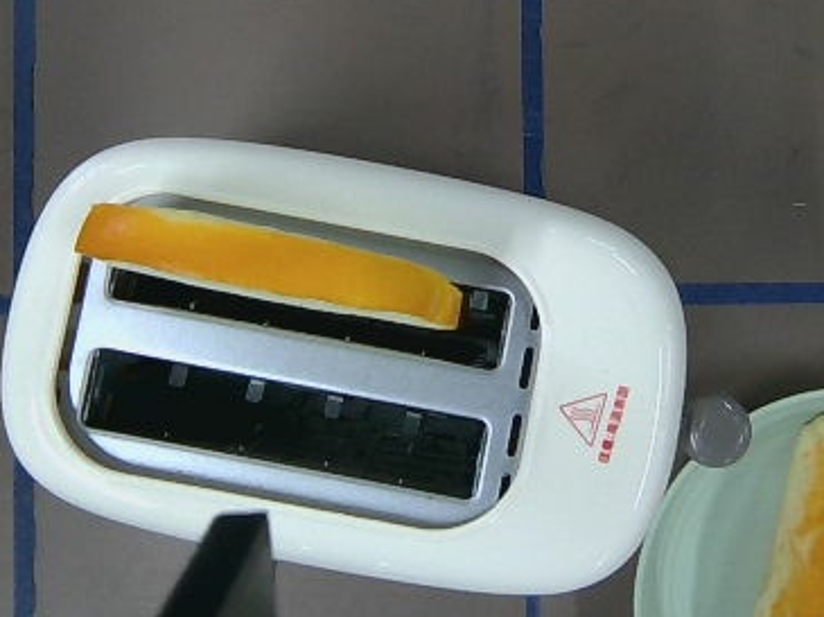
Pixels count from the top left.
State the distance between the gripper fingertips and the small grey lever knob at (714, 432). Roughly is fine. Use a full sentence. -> The gap between the jaw tips and the small grey lever knob at (714, 432) is about 204mm.
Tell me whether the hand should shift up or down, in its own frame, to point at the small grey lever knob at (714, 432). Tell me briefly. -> Go down.
